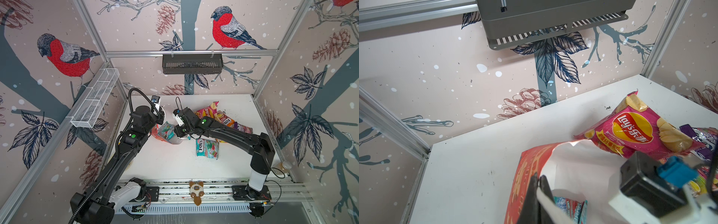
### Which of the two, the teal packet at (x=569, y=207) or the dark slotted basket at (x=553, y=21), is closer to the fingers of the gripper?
teal packet

